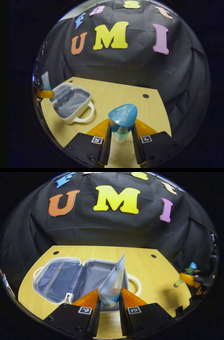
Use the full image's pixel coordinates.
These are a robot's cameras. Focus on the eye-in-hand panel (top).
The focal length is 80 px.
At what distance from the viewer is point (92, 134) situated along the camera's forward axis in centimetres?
8.0

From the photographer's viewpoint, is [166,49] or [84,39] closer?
[166,49]

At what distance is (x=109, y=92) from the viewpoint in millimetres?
614

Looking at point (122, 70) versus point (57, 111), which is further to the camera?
point (122, 70)

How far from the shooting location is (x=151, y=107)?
44.8 cm

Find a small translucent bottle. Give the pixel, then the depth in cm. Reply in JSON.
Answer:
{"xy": [121, 123], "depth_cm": 8.4}

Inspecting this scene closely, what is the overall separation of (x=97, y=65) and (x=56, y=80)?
650 millimetres

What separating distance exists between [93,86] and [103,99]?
0.236 metres

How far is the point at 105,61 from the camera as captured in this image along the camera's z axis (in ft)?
2.321

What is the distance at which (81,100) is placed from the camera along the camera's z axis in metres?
0.470

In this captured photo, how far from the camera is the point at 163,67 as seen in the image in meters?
0.577

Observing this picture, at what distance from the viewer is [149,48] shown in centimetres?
51.8

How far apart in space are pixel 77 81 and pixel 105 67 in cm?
36.9

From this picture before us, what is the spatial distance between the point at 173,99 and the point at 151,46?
750 mm

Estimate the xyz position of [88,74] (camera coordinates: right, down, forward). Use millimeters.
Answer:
(-261, -131, 836)

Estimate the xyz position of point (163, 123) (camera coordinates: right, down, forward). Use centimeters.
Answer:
(29.5, 25.1, 31.1)

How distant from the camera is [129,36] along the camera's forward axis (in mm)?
524

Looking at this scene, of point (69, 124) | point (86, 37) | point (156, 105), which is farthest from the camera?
point (86, 37)
